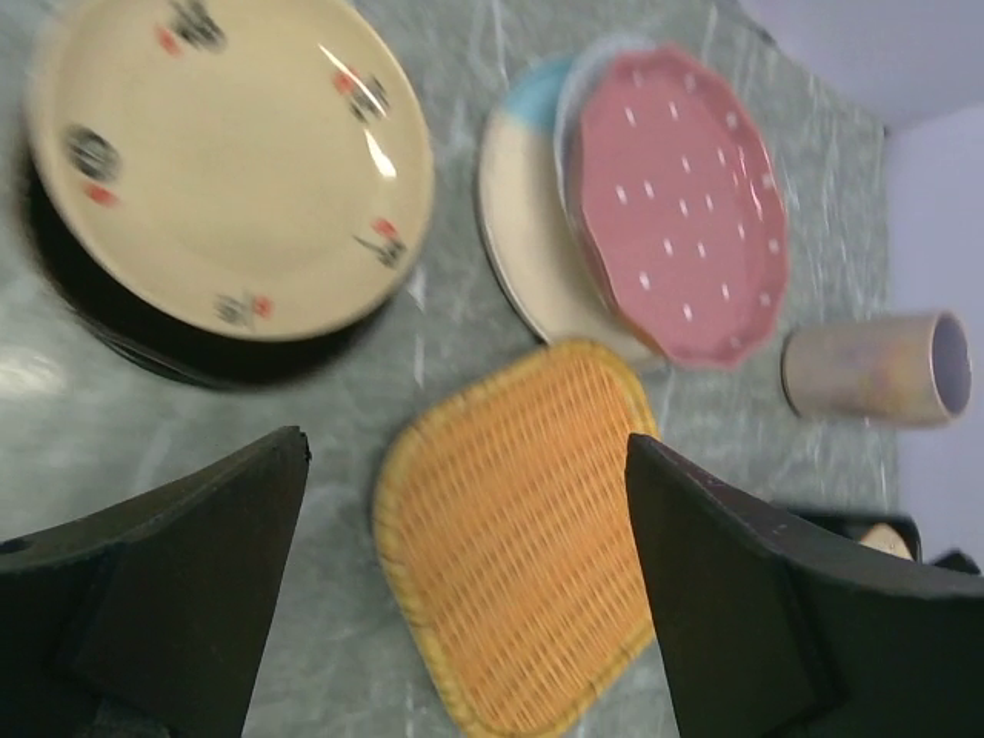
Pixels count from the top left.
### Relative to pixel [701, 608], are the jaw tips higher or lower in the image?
higher

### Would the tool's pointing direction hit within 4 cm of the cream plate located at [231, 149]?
no

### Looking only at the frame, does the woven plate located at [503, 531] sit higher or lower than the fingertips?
lower

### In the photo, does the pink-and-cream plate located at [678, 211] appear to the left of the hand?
no

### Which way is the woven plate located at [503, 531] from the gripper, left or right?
right

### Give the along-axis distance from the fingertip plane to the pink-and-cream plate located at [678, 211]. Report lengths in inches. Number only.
9.1

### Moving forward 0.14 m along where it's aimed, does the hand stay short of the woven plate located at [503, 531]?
no

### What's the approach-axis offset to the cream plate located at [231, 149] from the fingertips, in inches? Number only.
5.8

